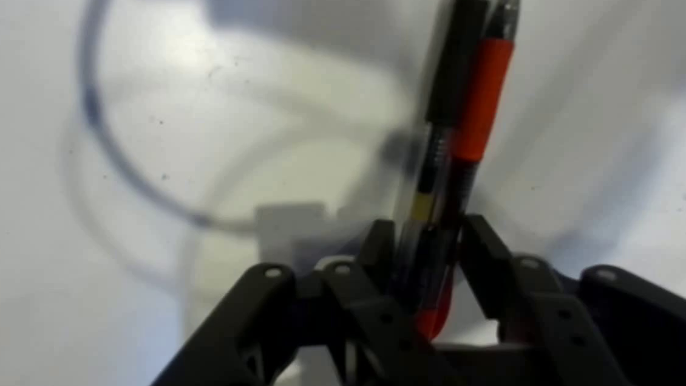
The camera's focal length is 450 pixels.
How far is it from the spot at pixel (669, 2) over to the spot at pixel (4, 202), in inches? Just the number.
9.2
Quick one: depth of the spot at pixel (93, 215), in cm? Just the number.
15.5
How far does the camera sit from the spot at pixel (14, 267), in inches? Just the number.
6.3
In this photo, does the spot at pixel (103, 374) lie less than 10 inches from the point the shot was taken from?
Yes.
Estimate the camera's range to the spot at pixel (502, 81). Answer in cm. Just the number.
14.2
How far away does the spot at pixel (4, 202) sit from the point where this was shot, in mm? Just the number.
150
